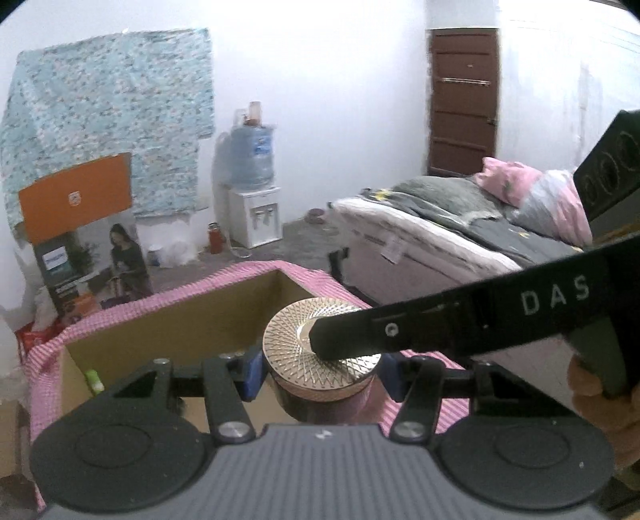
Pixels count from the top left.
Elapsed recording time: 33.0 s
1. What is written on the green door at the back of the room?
The door is brown, with no legible writing.
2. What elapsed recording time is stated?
The stated elapsed recording time is 33.0 s.
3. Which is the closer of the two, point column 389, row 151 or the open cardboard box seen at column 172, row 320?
Depth-wise, of point column 389, row 151 and the open cardboard box seen at column 172, row 320, the nearer is the open cardboard box seen at column 172, row 320.
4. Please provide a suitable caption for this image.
A gripper grasps a gold-lidded container in a bedroom.
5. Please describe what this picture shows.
A black gripper holds a round container with a patterned gold lid in front of an open cardboard box on a pink and white checked cloth, with a bed, a water dispenser and a brown door in the room behind.
